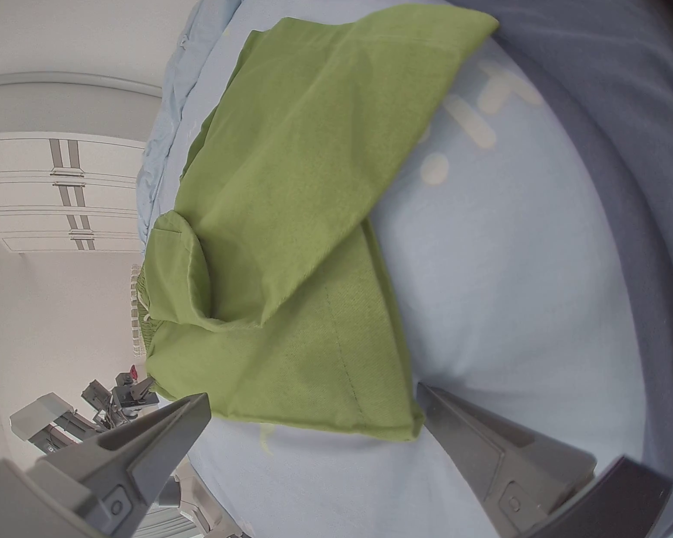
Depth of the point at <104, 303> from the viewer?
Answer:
175.4 centimeters
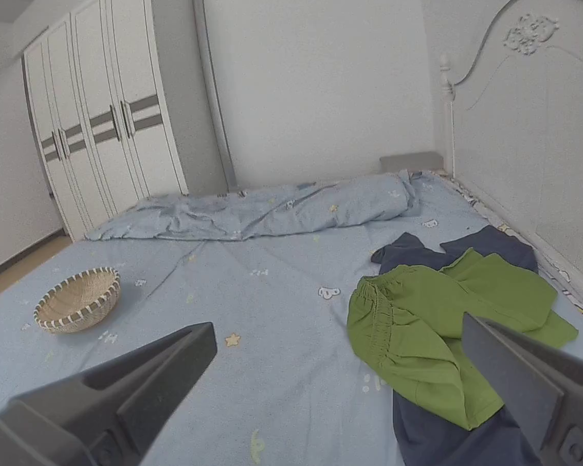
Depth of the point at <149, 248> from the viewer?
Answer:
104.2 centimeters
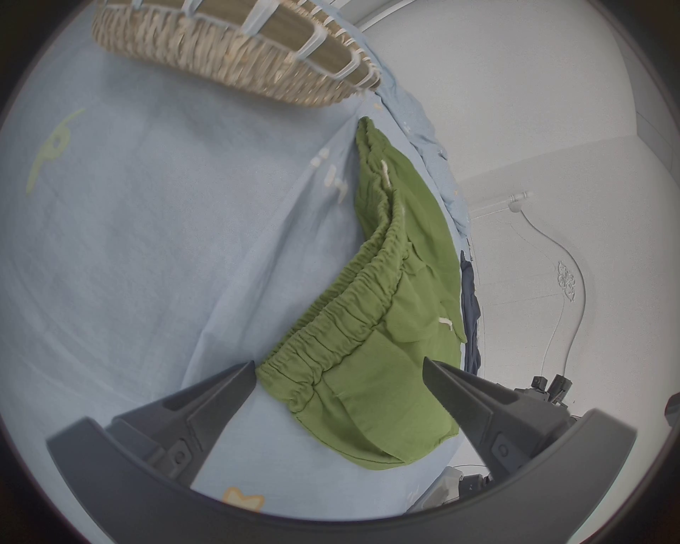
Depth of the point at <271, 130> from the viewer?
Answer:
11.3 centimeters
